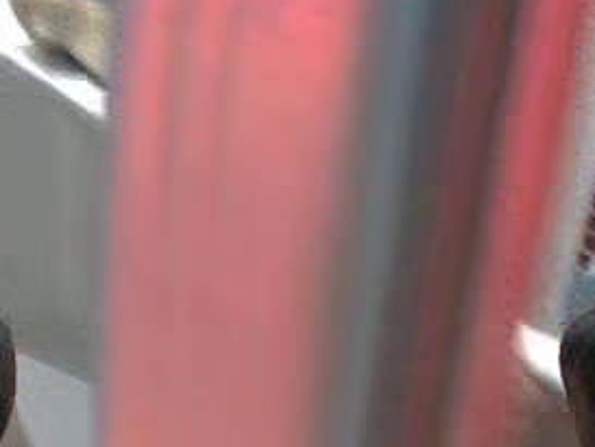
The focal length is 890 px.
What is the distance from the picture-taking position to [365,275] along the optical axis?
24.7 cm

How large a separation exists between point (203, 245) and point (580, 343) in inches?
6.00

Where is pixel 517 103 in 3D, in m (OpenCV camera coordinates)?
(0.051, -0.028, 0.213)

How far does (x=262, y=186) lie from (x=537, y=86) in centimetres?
7.3

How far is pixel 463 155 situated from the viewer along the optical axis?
0.22 metres

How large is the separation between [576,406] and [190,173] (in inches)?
5.81

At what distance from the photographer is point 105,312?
23.9cm

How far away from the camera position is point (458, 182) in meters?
0.23

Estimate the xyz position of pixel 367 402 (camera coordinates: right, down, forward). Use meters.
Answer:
(0.020, 0.053, 0.258)

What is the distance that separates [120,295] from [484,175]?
10.1 centimetres

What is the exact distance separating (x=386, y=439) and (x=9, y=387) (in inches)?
7.00

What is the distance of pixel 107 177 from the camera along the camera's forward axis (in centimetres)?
22.6

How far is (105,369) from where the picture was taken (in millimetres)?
245

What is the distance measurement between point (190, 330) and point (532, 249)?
9.5 cm

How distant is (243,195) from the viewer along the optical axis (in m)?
0.24

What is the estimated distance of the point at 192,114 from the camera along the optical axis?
22.5 centimetres

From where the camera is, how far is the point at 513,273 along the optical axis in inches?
8.95

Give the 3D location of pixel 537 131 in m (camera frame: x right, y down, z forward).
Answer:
(0.056, -0.021, 0.214)
